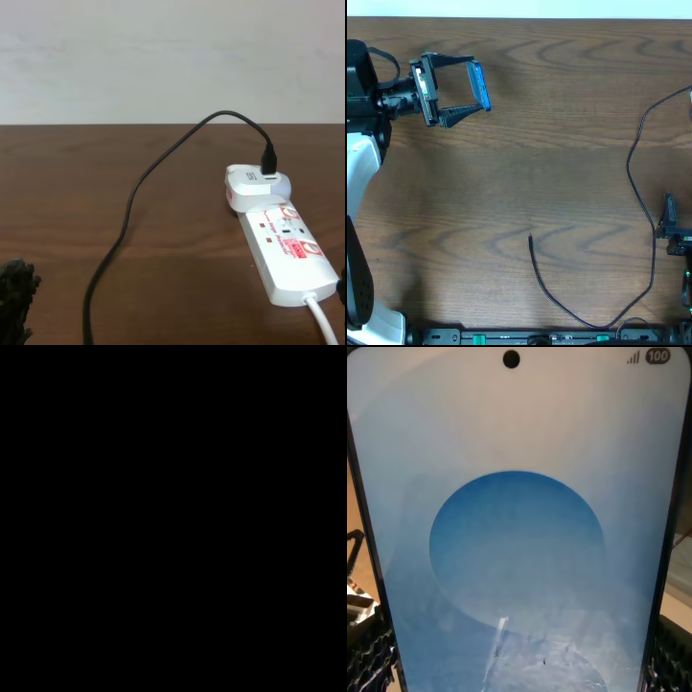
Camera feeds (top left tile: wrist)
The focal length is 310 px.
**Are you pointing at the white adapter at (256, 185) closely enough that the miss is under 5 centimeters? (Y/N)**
N

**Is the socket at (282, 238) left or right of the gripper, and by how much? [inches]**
Right by 4.0 inches

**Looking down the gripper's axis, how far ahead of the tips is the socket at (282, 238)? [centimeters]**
Around 18.0 centimeters

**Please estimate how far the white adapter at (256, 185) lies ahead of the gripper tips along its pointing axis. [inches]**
Around 9.0 inches

